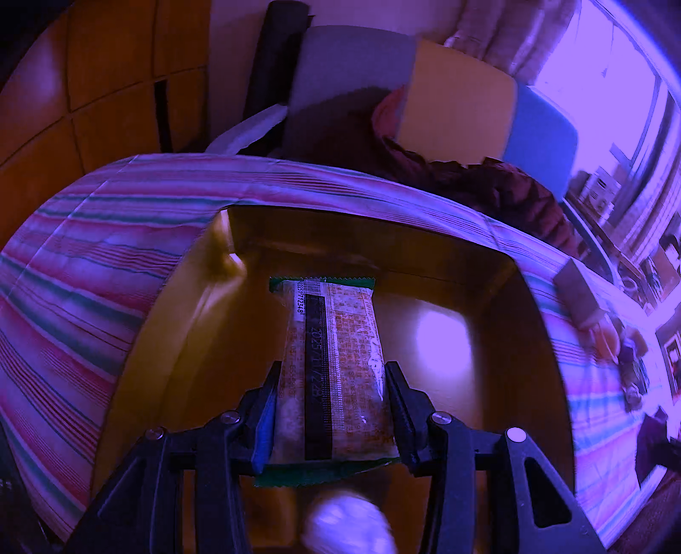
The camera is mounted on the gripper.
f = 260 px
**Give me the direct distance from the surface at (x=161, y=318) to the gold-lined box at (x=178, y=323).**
Somewhere around 2.1 cm.

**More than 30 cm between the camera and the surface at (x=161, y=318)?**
No

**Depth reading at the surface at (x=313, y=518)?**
Close to 8.9 cm.

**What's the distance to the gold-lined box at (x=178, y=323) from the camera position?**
The gold-lined box at (x=178, y=323) sits about 16.0 cm away.

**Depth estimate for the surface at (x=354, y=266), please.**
Close to 23.8 cm.

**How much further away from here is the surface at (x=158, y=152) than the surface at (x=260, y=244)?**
My estimate is 49.4 cm.

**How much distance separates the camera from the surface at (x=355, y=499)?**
About 10.8 cm from the camera.

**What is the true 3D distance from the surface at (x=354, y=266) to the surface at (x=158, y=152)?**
I get 100.5 cm.

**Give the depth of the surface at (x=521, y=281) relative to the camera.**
Around 19.3 cm.

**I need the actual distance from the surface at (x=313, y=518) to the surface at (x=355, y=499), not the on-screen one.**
Estimated: 2.8 cm.

